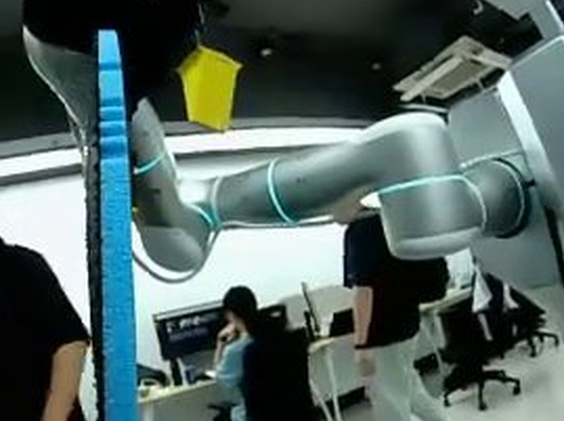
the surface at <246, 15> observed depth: 11.0 feet
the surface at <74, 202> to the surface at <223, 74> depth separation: 9.7 feet
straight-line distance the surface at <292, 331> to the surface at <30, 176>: 7.6 feet
